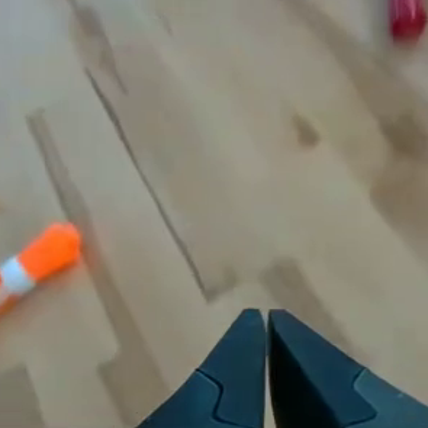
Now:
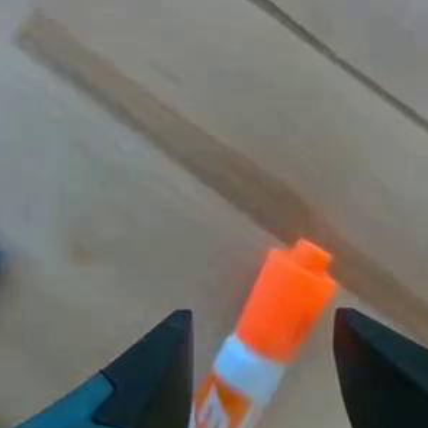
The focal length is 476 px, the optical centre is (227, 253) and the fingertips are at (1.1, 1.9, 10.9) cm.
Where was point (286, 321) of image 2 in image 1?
[47, 262]
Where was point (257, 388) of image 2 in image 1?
[11, 285]
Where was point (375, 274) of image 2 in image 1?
[102, 265]
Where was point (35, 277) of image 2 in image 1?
out of view
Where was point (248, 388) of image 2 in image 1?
[7, 283]
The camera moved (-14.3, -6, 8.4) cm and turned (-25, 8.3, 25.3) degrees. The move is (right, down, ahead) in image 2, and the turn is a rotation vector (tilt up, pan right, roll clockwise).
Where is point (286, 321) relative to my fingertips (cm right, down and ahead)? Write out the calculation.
Same point in image 1: (47, 262)
Lens distortion: small
Corrected for the turn = (47, 262) rotated by (25, -8.3, -25.3) degrees = (-72, 149)
Parallax in x = -72 - 286 = -358 px
Pixels from centre = -72 - 227 = -299 px
Depth = (focal length * move right - pixels from centre * move ahead) / parallax = (476 * (-14.3) - (-299) * 8.4) / (-358) = (-6806.8 - (-2511.6)) / (-358) = -4295.2 / (-358) = 12.0 cm
Right of the camera = (x - centre x) * depth / focal length = (286 - 227) * 12.0 / 476 = 1.5 cm
Down from the camera = (y - centre y) * depth / focal length = (321 - 253) * 12.0 / 476 = 1.7 cm
Offset = (right, down, depth) - fingertips = (1.5, 1.7, 12.0) - (1.1, 1.9, 10.9) = (0.4, -0.2, 1.1) cm
Between the fingers? maybe
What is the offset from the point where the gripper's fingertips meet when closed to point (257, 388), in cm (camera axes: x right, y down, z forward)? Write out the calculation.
Same point in image 1: (11, 285)
Lens distortion: small
Corrected for the turn = (11, 285) rotated by (25, -8.3, -25.3) degrees = (-92, 190)
Parallax in x = -92 - 257 = -349 px
Pixels from centre = -92 - 227 = -319 px
Depth = (focal length * move right - pixels from centre * move ahead) / parallax = (476 * (-14.3) - (-319) * 8.4) / (-349) = (-6806.8 - (-2679.6)) / (-349) = -4127.2 / (-349) = 11.8 cm
Right of the camera = (x - centre x) * depth / focal length = (257 - 227) * 11.8 / 476 = 0.7 cm
Down from the camera = (y - centre y) * depth / focal length = (388 - 253) * 11.8 / 476 = 3.3 cm
Offset = (right, down, depth) - fingertips = (0.7, 3.3, 11.8) - (1.1, 1.9, 10.9) = (-0.4, 1.4, 0.9) cm
Between the fingers? maybe
